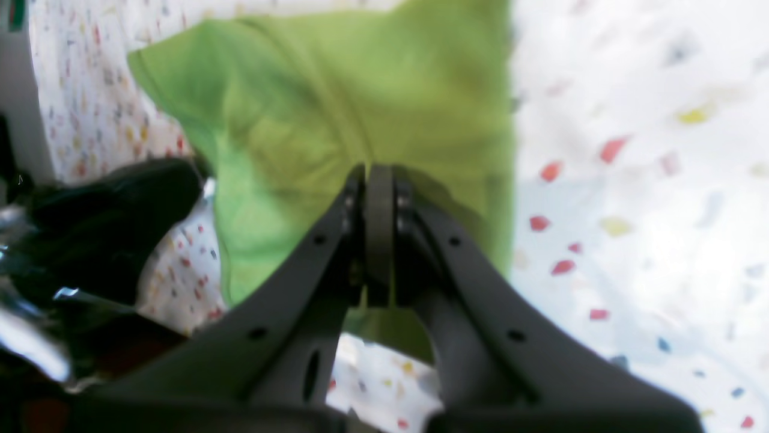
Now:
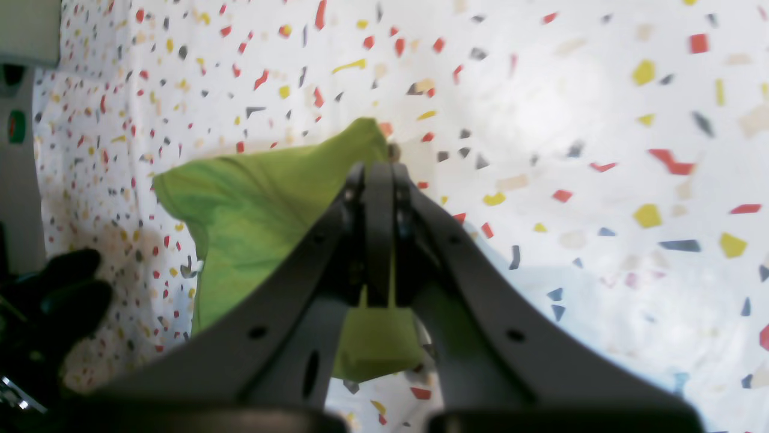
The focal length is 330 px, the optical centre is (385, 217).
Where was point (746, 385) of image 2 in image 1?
out of view
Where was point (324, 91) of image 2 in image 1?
out of view
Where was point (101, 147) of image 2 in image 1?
[92, 24]
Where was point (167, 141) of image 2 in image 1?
[166, 11]
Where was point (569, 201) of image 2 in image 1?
out of view
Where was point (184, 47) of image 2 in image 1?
out of view
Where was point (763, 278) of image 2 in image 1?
out of view
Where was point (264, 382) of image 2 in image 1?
on the gripper
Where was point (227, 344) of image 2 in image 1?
on the gripper
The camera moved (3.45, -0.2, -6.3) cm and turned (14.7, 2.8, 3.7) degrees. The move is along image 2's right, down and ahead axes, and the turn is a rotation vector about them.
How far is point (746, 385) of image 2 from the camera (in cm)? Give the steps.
Same point in image 1: out of view, so can't triangulate
Estimated depth ~ 15.4 cm
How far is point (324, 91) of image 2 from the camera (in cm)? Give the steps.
Same point in image 1: out of view, so can't triangulate
Estimated depth ~ 24.7 cm
